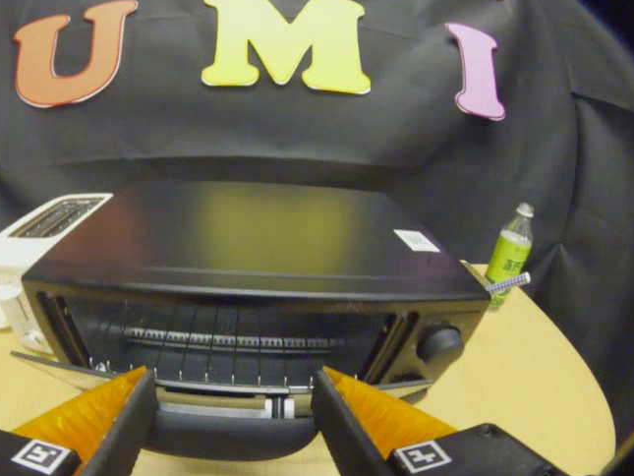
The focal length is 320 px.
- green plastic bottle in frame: YES
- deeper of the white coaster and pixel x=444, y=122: no white coaster visible
